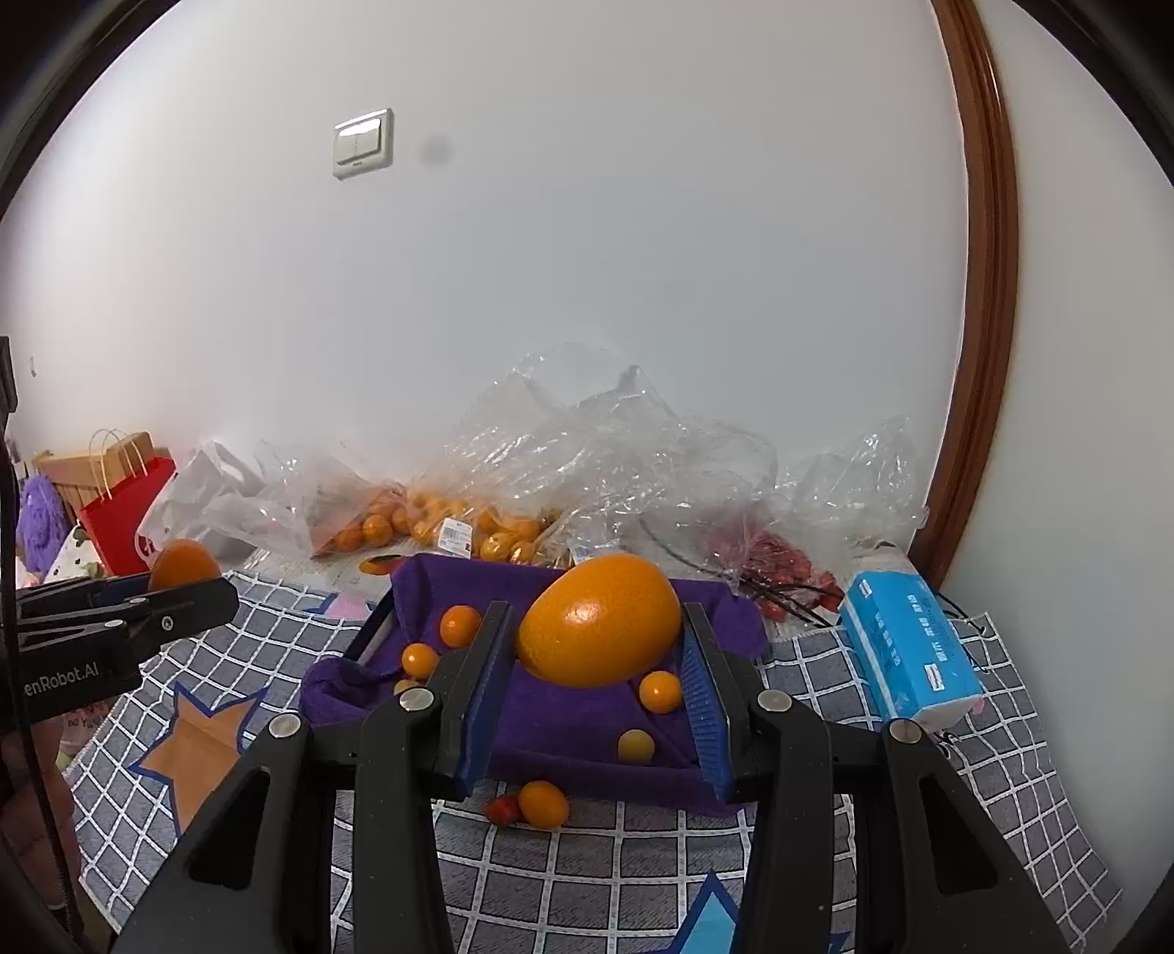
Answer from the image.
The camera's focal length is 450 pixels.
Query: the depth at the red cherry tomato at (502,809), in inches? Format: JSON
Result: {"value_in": 9.5}
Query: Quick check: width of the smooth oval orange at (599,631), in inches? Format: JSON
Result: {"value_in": 1.7}
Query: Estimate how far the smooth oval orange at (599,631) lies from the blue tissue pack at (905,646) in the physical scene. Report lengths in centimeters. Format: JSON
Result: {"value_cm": 32.8}
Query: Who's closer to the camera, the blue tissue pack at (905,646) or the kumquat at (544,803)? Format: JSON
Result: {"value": "kumquat"}
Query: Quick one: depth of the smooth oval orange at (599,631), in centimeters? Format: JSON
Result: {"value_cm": 10.0}
